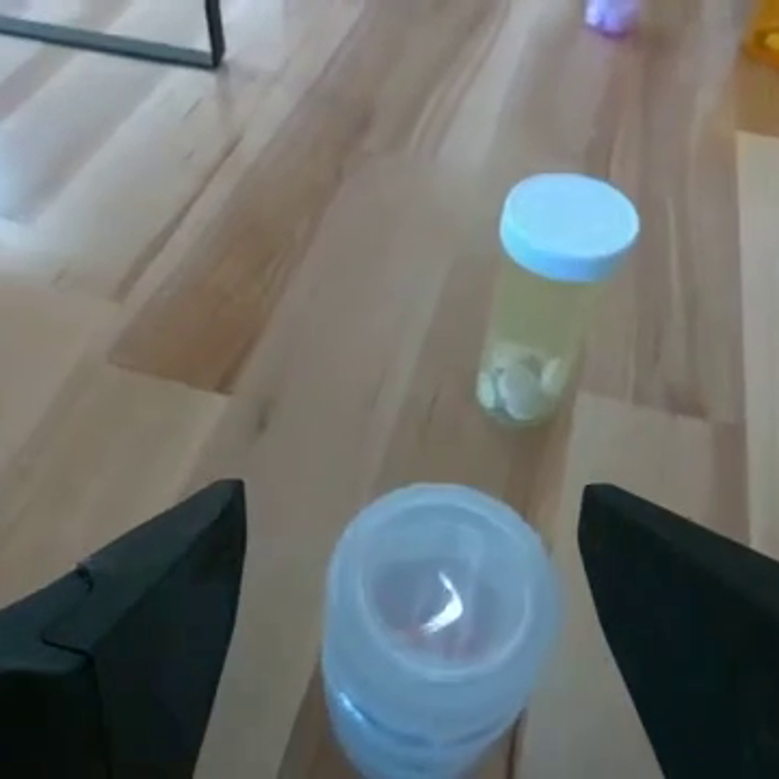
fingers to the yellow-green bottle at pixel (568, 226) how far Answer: around 6.7 cm
